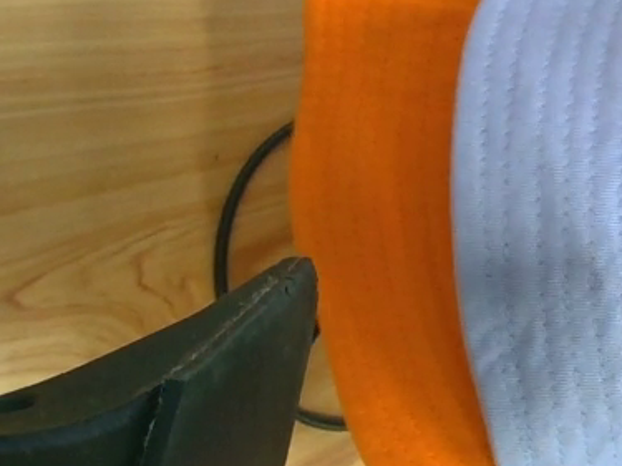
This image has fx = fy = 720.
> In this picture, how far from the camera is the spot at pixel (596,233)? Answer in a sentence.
Along the camera's viewing axis, the spot at pixel (596,233) is 15.1 cm out.
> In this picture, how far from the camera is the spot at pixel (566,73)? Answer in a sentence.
Along the camera's viewing axis, the spot at pixel (566,73) is 15.7 cm out.
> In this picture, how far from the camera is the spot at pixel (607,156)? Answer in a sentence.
Along the camera's viewing axis, the spot at pixel (607,156) is 15.0 cm out.
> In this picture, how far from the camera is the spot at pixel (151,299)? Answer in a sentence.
Along the camera's viewing axis, the spot at pixel (151,299) is 27.7 cm out.
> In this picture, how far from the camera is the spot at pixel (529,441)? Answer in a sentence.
Along the camera's viewing axis, the spot at pixel (529,441) is 16.2 cm out.
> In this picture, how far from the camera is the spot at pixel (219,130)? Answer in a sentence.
Along the camera's viewing axis, the spot at pixel (219,130) is 29.7 cm out.
